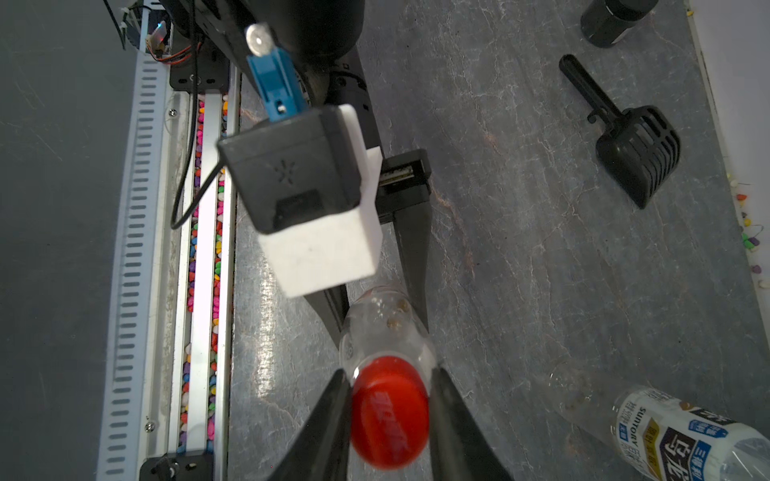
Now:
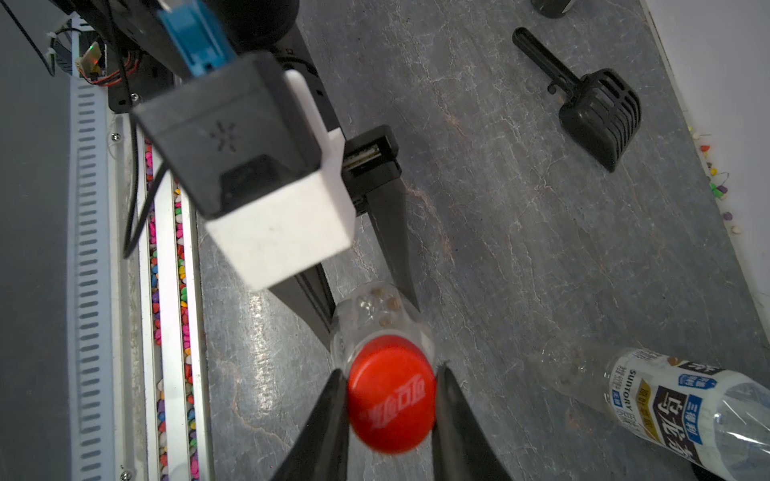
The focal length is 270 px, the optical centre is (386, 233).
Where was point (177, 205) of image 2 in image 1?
[220, 183]
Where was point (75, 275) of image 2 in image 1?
[124, 236]
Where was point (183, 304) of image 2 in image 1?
[216, 277]
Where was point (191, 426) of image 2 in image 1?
[212, 391]
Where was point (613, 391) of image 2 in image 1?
[620, 424]
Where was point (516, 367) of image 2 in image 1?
[522, 386]
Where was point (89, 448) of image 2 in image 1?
[120, 396]
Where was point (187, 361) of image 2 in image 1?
[214, 330]
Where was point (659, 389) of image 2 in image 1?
[669, 430]
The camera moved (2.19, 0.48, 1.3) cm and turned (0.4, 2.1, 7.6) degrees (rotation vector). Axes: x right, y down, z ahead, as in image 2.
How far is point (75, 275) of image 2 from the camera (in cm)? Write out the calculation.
Match in image 1: (124, 236)
Lens distortion: small
Corrected for the turn = (124, 236) rotated by (-0.4, -2.1, -7.6) degrees = (107, 275)
Shift in x = 107 - 75 = 32 px
Pixels from centre = 107 - 386 = -279 px
Depth = (focal length * move right - pixels from centre * move ahead) / shift = (270 * 2.19 - (-279) * 1.3) / 32 = (591.3 - (-362.7)) / 32 = 954 / 32 = 29.8 cm
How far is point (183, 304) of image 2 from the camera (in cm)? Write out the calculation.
Match in image 1: (216, 277)
Lens distortion: small
Corrected for the turn = (216, 277) rotated by (-0.4, -2.1, -7.6) degrees = (209, 303)
Shift in x = 209 - 183 = 26 px
Pixels from centre = 209 - 386 = -177 px
Depth = (focal length * move right - pixels from centre * move ahead) / shift = (270 * 2.19 - (-177) * 1.3) / 26 = (591.3 - (-230.1)) / 26 = 821.4 / 26 = 31.6 cm
